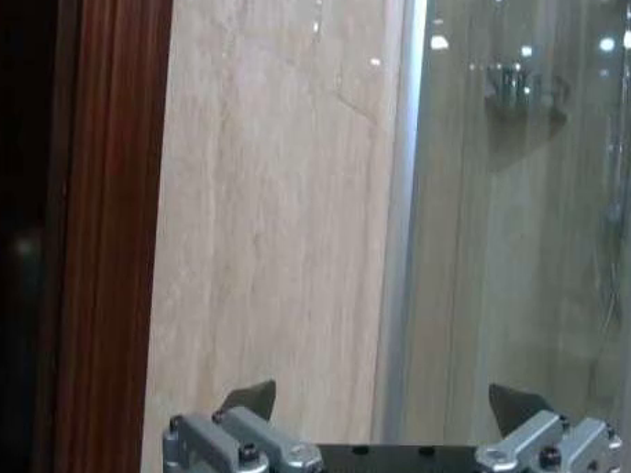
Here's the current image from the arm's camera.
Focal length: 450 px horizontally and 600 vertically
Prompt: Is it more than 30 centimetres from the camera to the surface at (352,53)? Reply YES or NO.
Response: YES

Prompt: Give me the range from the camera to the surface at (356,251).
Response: 70.2 centimetres

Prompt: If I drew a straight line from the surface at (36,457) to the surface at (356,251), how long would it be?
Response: 45.7 centimetres

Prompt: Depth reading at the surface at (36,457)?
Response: 34.6 centimetres

